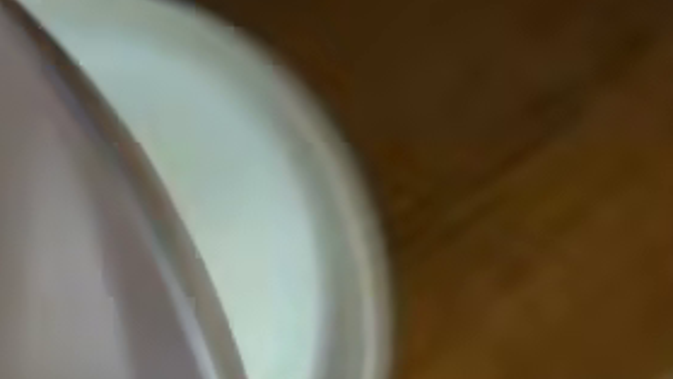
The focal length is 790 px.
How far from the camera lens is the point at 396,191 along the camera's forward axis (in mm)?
230

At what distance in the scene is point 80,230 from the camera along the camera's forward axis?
0.341 ft

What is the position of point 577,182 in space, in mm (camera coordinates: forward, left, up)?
(223, -66, 1)

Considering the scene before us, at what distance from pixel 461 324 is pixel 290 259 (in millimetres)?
52

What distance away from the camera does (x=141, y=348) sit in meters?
0.105

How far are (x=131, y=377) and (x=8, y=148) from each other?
0.118ft

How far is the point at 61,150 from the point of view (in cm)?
10.2

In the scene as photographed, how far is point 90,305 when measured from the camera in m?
0.106

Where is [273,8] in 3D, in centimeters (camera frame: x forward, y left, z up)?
(24.3, 2.0, 5.4)

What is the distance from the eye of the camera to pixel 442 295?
22.5cm

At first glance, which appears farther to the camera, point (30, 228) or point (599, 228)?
point (599, 228)

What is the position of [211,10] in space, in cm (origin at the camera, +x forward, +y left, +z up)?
(24.6, 3.9, 5.5)

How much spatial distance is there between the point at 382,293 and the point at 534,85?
0.072 m

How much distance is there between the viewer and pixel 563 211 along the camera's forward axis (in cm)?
22.2

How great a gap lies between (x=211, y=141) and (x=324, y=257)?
4.9cm

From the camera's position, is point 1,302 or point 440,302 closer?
point 1,302

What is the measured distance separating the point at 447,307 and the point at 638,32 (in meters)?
0.091

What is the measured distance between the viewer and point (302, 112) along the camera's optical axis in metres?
0.236

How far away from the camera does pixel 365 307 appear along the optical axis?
22.7cm

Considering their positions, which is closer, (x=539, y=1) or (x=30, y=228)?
(x=30, y=228)
